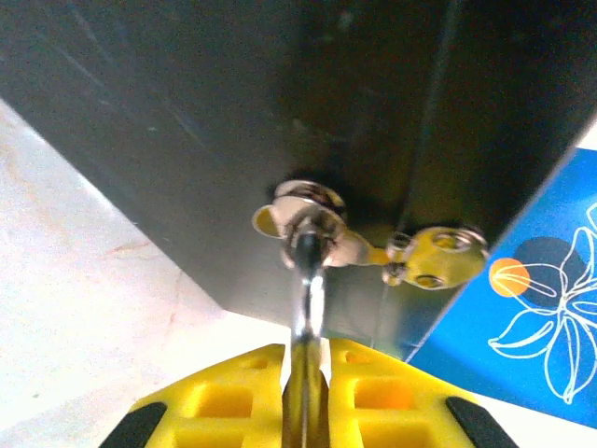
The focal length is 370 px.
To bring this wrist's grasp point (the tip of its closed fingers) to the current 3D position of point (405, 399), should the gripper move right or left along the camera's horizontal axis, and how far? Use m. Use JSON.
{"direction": "right", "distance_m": 0.018}

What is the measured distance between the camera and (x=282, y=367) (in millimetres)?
76

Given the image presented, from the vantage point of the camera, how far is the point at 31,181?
0.072 m

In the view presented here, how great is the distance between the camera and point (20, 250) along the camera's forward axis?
7.2 centimetres

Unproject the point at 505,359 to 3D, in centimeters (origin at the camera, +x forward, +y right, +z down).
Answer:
(56.6, 32.1, 21.2)

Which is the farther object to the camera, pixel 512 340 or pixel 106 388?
pixel 512 340

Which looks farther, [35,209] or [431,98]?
[35,209]

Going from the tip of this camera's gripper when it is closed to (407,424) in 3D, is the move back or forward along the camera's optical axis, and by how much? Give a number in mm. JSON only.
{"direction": "back", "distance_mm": 36}

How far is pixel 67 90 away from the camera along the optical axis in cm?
6.2

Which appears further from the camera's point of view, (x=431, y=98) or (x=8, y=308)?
(x=8, y=308)

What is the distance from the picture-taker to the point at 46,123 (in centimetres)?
7.0

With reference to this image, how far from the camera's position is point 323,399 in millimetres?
68

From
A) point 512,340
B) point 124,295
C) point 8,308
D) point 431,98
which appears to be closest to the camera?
point 431,98

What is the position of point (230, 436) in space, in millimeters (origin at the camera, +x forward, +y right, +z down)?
(59, -11, 34)

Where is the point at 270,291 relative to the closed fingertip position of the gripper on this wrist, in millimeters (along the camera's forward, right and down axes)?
(30, -11, -12)

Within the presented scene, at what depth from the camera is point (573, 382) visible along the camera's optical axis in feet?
1.782

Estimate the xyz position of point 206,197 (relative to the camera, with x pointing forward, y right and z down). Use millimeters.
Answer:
(81, -20, -6)

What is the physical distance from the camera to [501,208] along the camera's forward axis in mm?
61

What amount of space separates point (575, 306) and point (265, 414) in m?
0.663

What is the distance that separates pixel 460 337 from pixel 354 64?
626 millimetres

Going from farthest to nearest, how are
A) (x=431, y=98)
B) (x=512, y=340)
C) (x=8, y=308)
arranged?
1. (x=512, y=340)
2. (x=8, y=308)
3. (x=431, y=98)

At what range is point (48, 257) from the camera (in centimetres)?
7.9

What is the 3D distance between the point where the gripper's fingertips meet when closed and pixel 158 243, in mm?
56

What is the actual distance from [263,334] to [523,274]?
1.651 ft

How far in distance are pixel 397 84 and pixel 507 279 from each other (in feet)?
2.070

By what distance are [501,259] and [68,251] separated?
63.2cm

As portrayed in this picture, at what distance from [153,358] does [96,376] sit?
27mm
